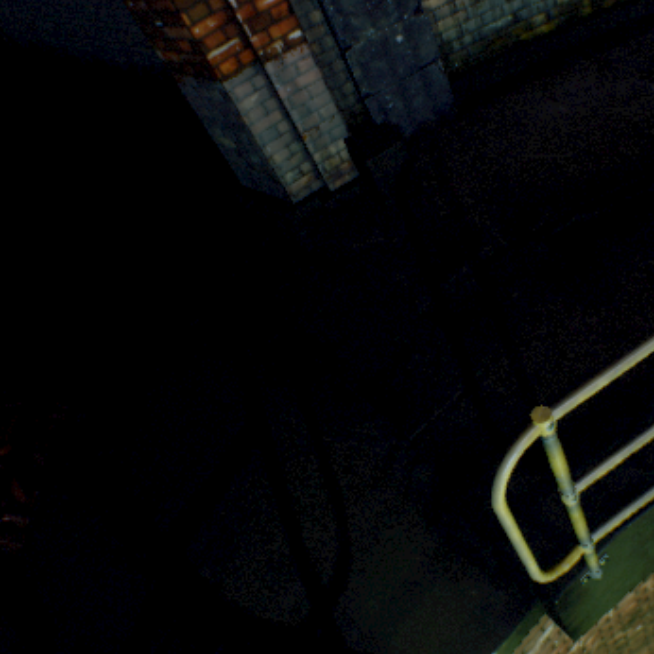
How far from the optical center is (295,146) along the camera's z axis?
15.8 feet

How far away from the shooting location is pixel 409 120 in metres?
4.70

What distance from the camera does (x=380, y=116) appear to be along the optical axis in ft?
15.2

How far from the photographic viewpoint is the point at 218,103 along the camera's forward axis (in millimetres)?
4734

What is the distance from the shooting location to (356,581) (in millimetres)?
3421

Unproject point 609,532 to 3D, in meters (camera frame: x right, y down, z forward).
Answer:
(1.32, 0.95, 2.64)

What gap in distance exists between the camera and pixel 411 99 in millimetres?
4597

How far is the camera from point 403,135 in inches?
187

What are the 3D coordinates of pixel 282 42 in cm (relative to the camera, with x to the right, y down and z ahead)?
(-26, -196, 422)

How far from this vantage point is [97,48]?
28.8 ft

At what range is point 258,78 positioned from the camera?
14.6ft
